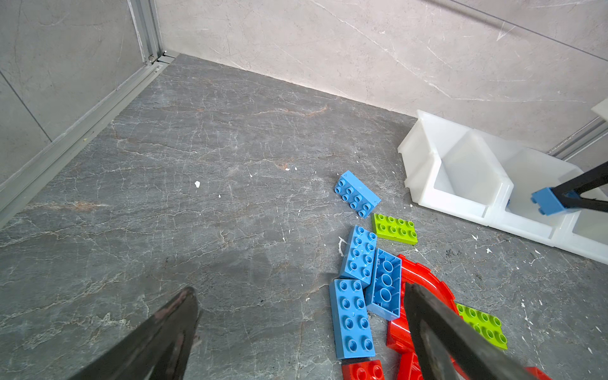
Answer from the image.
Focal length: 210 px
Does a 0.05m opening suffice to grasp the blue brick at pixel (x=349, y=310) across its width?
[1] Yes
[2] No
[1] Yes
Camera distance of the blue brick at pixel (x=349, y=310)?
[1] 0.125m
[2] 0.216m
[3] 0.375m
[2] 0.216m
